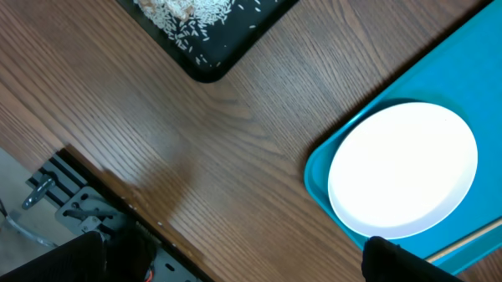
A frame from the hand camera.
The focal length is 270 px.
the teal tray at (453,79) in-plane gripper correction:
right 26.1 cm, then up 0.7 cm
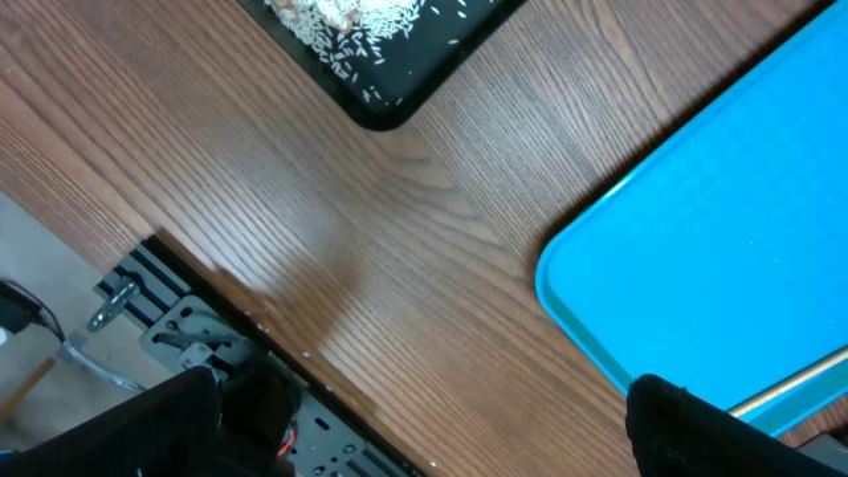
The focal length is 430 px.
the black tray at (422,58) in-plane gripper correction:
left 0.3 cm, then up 5.4 cm
